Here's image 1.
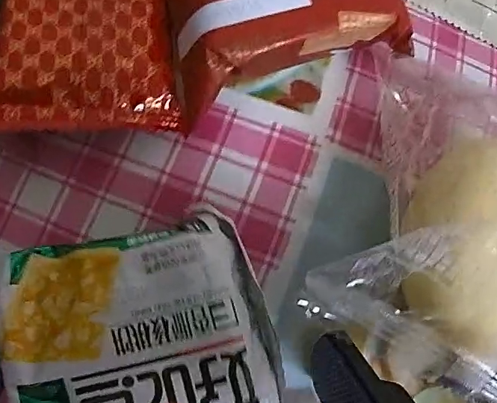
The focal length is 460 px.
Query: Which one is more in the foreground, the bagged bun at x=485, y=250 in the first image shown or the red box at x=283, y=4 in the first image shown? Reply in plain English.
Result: The bagged bun is nearer the lens.
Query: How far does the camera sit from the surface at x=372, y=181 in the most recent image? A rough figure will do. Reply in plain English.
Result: 0.14 meters.
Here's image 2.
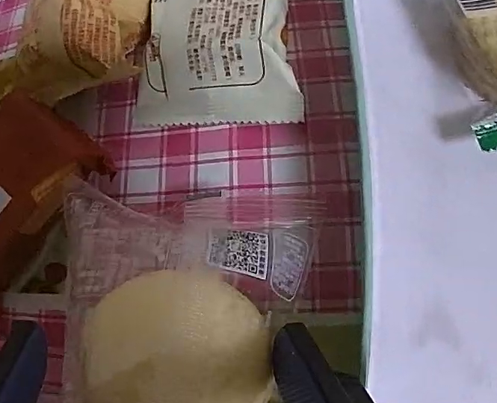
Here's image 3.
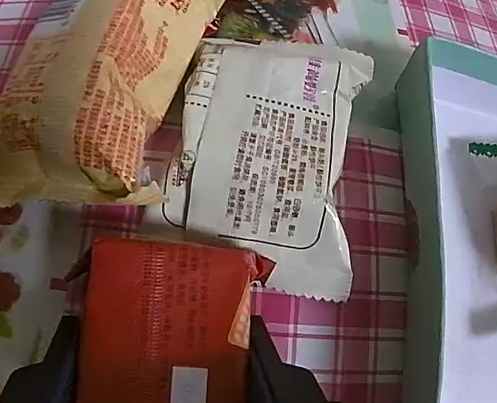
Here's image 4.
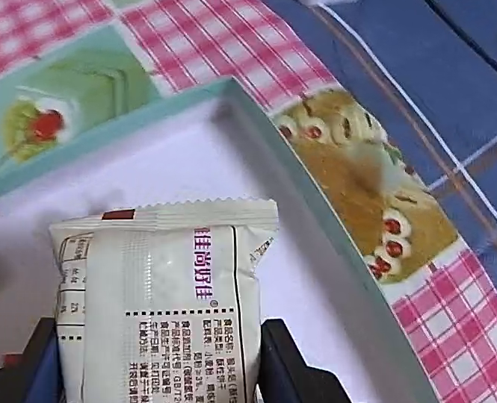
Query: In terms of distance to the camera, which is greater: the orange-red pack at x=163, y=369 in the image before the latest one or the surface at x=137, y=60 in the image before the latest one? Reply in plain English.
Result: The surface at x=137, y=60 in the image before the latest one lies farther out.
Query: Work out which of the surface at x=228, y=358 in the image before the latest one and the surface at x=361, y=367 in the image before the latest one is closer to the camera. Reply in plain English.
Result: Going with the surface at x=228, y=358 in the image before the latest one.
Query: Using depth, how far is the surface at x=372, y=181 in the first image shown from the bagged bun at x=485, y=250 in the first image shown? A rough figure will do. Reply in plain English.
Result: About 0.05 meters, straight-line.
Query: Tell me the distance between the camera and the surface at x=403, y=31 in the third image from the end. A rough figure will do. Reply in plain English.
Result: It's 0.16 meters away.
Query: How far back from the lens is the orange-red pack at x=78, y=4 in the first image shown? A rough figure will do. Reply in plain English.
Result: Depth: 0.13 meters.
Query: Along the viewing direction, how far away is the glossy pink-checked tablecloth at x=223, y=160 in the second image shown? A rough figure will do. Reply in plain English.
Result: Roughly 0.16 meters from the viewpoint.
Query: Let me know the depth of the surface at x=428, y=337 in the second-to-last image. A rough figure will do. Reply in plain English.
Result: It's roughly 0.12 meters from the lens.
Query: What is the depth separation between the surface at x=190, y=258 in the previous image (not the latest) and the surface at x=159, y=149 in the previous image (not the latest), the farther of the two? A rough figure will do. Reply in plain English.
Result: Depth difference is 0.04 meters.
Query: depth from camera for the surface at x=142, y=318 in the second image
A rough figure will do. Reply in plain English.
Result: The depth is 0.11 meters.
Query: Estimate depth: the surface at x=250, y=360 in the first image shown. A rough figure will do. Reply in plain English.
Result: That's 0.10 meters.
